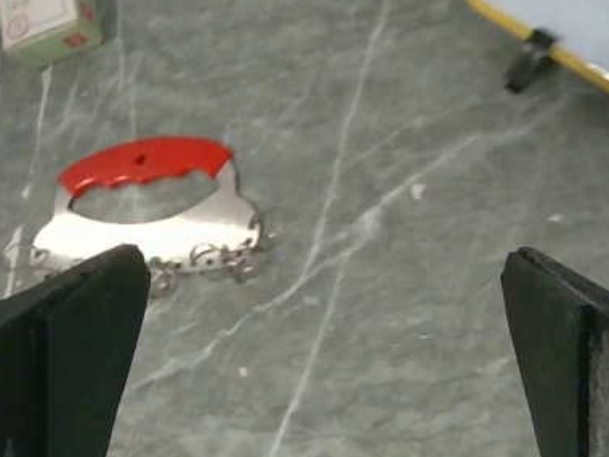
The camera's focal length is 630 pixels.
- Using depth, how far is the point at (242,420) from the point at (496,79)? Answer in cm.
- My estimate is 24.2 centimetres.
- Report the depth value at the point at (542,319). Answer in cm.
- The point at (542,319) sits about 11.1 centimetres away.
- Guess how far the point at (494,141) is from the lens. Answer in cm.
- The point at (494,141) sits about 35.2 centimetres away.
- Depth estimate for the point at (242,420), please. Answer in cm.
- Approximately 35.6 centimetres.
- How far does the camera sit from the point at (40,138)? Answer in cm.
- Roughly 43.7 centimetres from the viewpoint.
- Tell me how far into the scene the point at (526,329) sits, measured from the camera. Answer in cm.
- It's roughly 12.1 centimetres from the lens.
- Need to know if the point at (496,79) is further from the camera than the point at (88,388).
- Yep.
